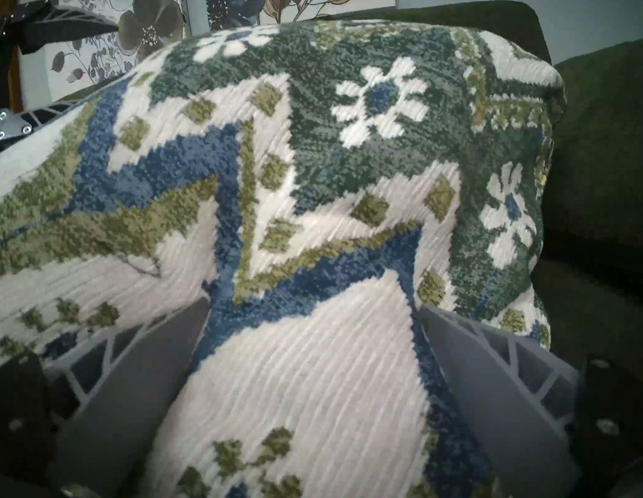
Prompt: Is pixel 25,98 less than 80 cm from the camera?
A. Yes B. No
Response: B

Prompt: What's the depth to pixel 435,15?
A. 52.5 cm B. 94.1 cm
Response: A

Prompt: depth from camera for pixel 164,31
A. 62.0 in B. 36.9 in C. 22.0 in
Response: B

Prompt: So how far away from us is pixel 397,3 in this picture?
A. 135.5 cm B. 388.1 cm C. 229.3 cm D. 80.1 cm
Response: D

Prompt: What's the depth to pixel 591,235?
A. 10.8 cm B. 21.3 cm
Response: B

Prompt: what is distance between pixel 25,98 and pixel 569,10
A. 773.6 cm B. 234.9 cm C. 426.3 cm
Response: B

